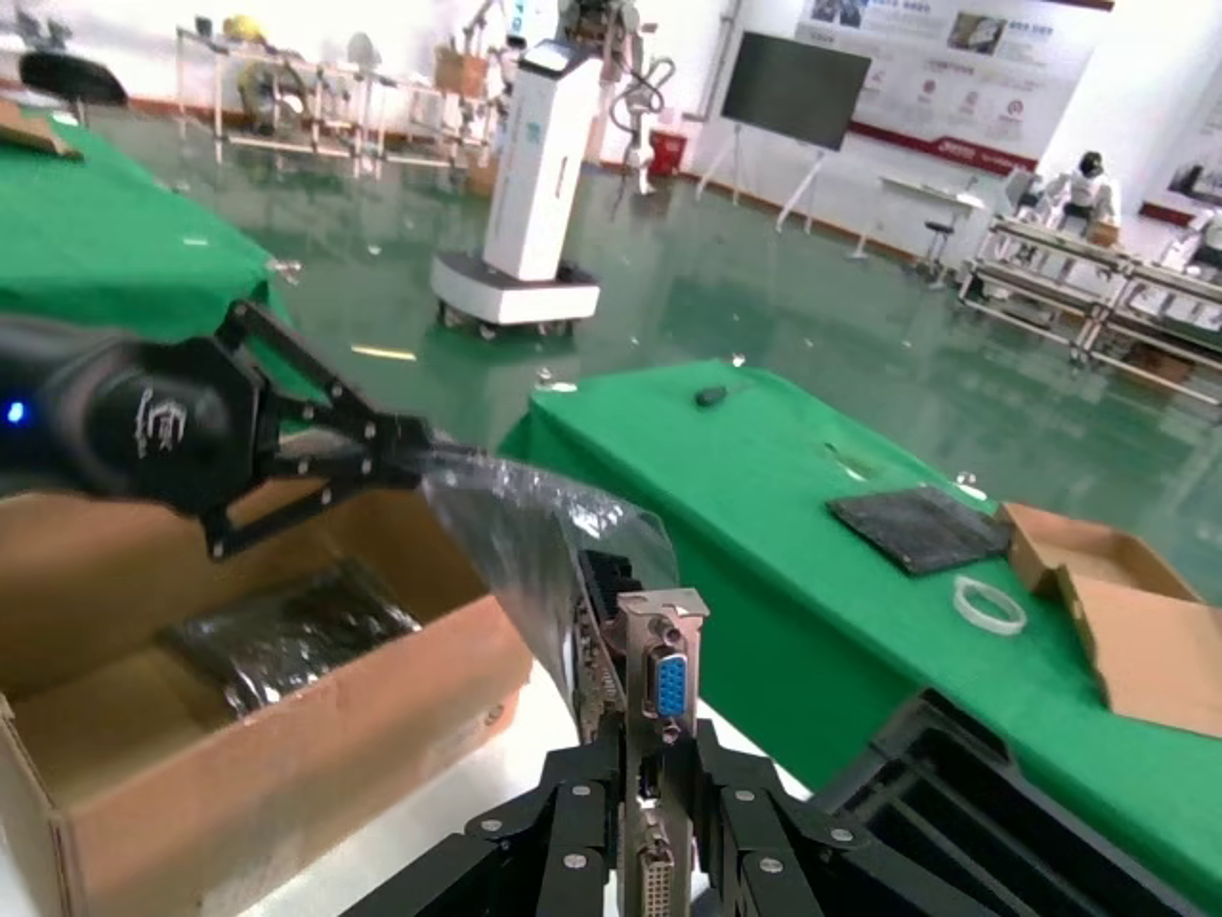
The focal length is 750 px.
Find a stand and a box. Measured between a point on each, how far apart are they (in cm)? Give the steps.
Stand: at (808, 182), depth ≈ 686.7 cm
Box: at (461, 75), depth ≈ 557.1 cm
Difference across the image ≈ 295.3 cm
Depth difference = 686.7 - 557.1 = 129.6 cm
Distance = √(difference across the image² + depth difference²) = √(295.3² + 129.6²) = 322.5 cm
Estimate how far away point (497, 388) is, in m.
2.92
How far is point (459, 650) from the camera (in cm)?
48.2
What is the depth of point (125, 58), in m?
4.72
